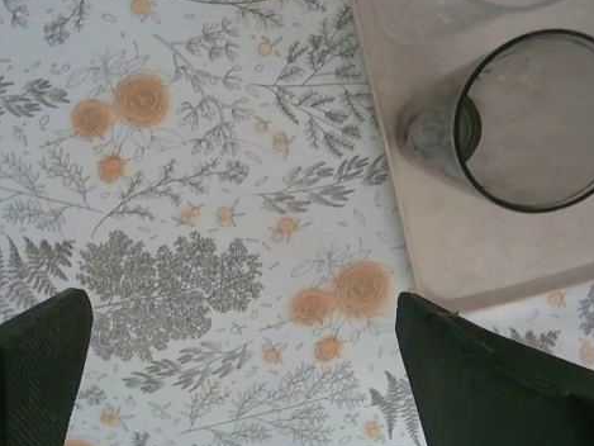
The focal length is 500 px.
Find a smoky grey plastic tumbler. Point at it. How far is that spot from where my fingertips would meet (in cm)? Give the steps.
Where the fingertips would meet: at (241, 300), depth: about 14.9 cm
Smoky grey plastic tumbler: at (546, 117), depth: about 28.2 cm
Ahead = object depth - fingertip depth = 28.2 - 14.9 = 13.3 cm
Right of the fingertips: about 17.7 cm
Down from the fingertips: about -8.8 cm
Distance = sqrt(ahead^2 + right^2 + down^2) = sqrt(13.3^2 + 17.7^2 + (-8.8)^2) = 23.8 cm
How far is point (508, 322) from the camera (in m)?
0.393
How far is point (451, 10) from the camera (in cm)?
24.3
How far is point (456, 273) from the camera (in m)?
0.383
